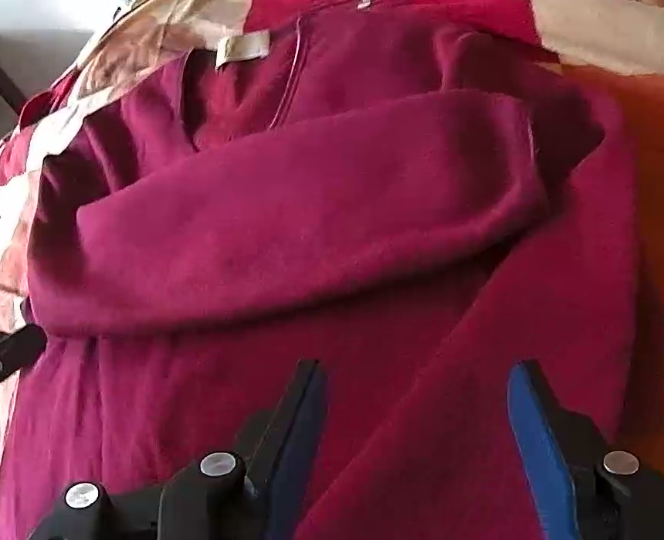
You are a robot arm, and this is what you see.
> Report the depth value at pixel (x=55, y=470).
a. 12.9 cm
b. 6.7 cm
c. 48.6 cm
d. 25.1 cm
d. 25.1 cm
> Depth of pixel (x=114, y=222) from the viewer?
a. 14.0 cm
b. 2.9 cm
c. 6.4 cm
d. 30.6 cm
d. 30.6 cm
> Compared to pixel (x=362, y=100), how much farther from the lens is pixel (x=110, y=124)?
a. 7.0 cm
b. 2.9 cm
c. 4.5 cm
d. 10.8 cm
d. 10.8 cm
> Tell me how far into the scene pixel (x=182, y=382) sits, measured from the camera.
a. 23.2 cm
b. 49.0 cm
a. 23.2 cm
